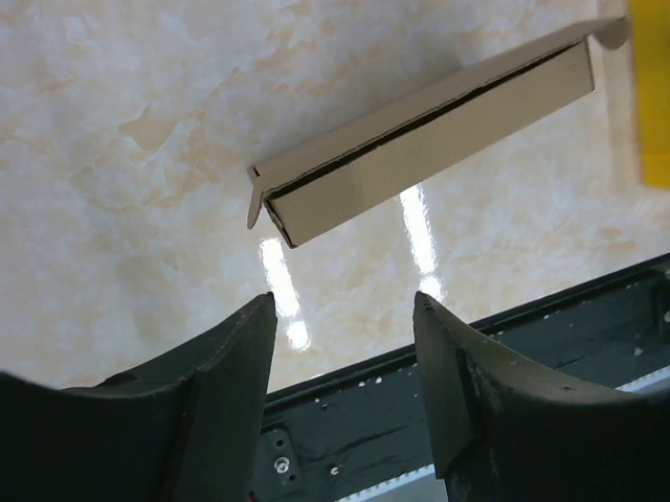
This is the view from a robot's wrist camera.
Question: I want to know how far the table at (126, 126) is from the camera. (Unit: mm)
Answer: 302 millimeters from the camera.

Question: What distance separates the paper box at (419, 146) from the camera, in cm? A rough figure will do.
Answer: Around 21 centimeters.

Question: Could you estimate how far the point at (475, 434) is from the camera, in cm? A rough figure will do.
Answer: Around 8 centimeters.

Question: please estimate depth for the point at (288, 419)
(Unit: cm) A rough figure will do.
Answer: Somewhere near 38 centimeters.

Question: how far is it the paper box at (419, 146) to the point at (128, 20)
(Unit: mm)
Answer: 235 millimeters or so.

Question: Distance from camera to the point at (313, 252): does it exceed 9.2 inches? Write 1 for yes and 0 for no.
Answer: 1

